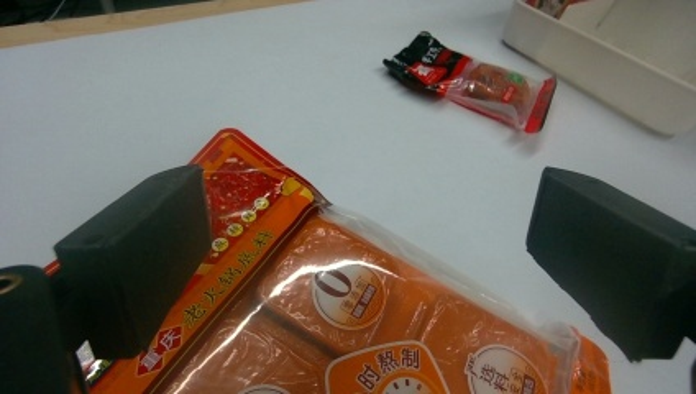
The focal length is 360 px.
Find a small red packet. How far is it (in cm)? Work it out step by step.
Pixel: (485, 86)
Edges: (397, 54), (547, 107)
Size in pixels = √((547 − 397)² + (107 − 54)²) = 159 px
Real size ≈ 14.9 cm
Distance from the camera = focal length × real size ÷ size in pixels = 360 × 14.9 ÷ 159 = 33.7 cm
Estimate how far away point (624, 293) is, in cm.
6.9
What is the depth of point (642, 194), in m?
0.288
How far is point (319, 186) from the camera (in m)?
0.238
